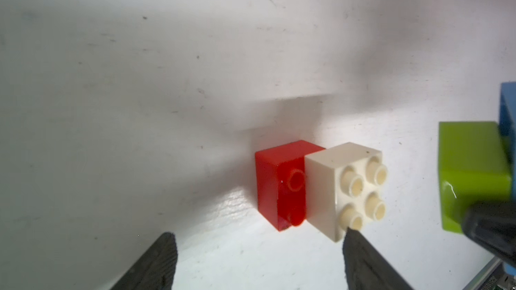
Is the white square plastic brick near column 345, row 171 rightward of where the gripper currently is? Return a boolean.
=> True
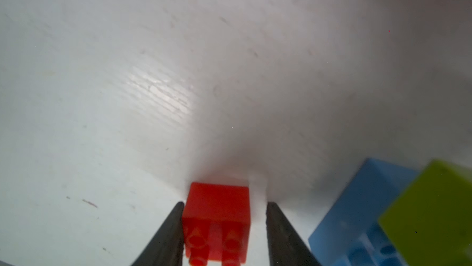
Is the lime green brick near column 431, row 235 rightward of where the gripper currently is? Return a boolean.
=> True
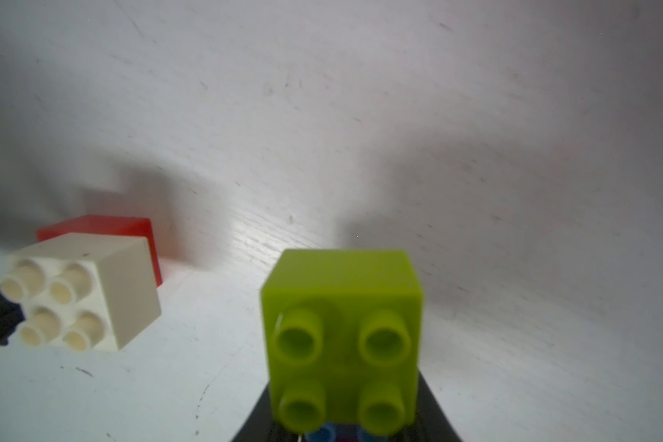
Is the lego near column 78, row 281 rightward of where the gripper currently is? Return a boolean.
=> False
